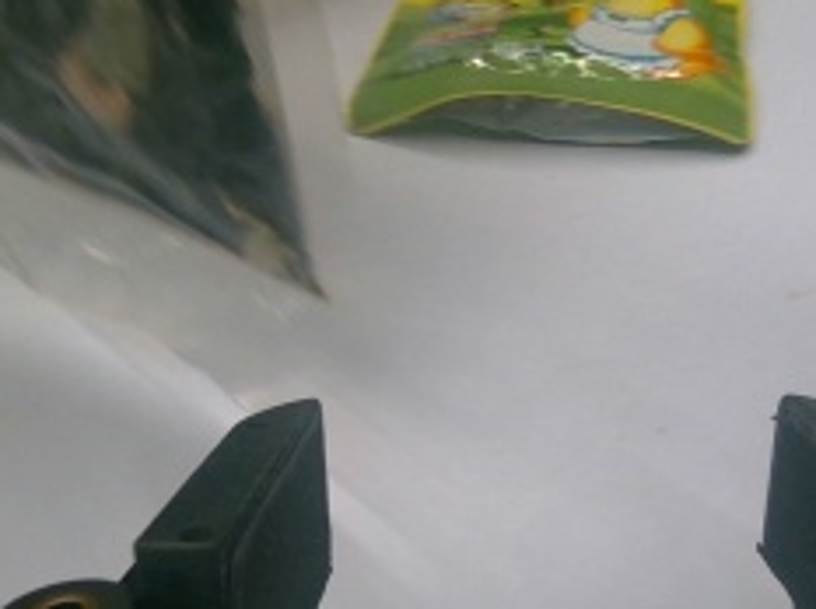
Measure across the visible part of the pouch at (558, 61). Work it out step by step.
Actual size ≈ 14.5 cm
Edges: (369, 61), (747, 61)
Apparent size = 747 − 369 = 378 px
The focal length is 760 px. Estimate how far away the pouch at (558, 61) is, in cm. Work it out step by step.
Distance = focal length × actual size / apparent size = 760 × 14.5 / 378 = 29.2 cm
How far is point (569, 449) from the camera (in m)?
0.185
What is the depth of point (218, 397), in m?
0.201
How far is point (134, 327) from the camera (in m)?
0.219
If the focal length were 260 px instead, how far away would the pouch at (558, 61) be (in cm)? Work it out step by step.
Distance = focal length × actual size / apparent size = 260 × 14.5 / 378 = 10.0 cm
